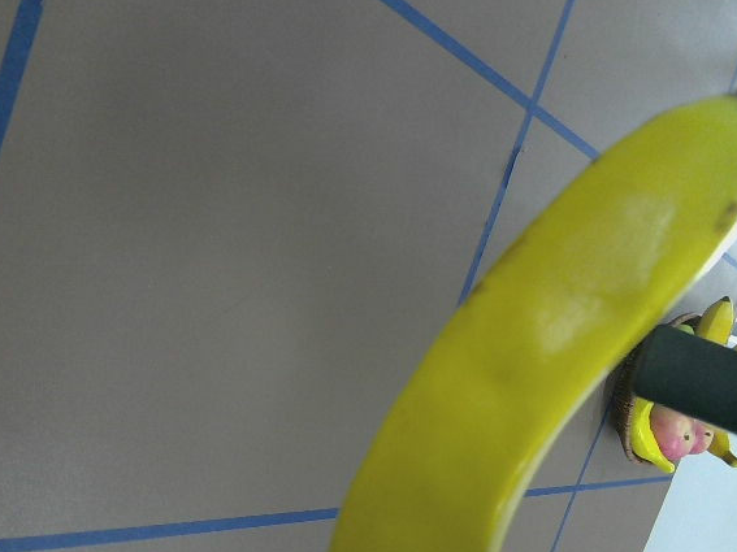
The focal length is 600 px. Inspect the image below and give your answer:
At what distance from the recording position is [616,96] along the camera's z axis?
0.640 metres

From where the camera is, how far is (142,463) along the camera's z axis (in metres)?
0.388

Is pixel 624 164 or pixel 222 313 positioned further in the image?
pixel 222 313

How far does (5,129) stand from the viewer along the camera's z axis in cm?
29.0

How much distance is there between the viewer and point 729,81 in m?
0.809

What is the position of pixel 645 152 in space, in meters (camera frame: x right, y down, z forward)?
(0.060, -0.027, 0.132)

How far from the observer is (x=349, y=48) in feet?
1.335

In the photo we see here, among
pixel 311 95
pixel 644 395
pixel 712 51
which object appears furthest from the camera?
pixel 712 51

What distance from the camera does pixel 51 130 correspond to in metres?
0.303

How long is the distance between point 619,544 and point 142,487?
3.044ft

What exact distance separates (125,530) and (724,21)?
84.5 centimetres

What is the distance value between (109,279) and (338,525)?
0.262m

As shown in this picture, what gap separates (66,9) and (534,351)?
29.0cm

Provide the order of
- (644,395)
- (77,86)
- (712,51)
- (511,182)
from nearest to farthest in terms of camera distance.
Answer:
(644,395), (77,86), (511,182), (712,51)

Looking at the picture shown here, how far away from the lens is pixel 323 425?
1.600 ft

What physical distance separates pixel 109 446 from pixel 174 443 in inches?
1.73

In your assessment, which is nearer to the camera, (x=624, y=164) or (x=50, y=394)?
(x=624, y=164)

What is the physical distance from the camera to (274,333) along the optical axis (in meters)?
0.431

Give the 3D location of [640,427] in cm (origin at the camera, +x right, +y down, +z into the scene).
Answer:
(36.2, 20.3, 80.7)

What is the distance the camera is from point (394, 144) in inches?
17.96

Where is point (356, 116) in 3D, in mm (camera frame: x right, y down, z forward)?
(-8, -112, 426)

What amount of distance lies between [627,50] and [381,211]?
13.85 inches

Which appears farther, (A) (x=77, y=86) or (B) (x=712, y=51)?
(B) (x=712, y=51)
